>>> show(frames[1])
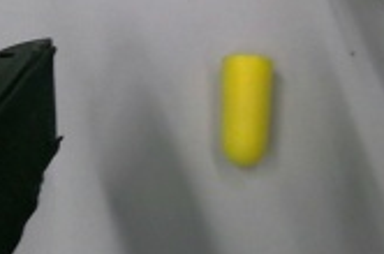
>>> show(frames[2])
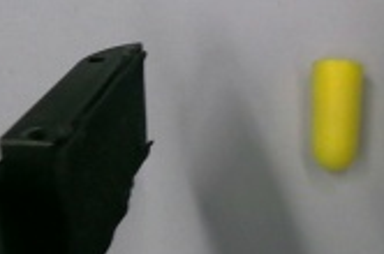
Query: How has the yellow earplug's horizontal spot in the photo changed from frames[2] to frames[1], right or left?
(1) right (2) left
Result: 2
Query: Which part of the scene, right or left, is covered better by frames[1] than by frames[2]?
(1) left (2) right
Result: 2
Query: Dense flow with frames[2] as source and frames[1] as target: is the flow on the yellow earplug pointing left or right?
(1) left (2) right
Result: 1
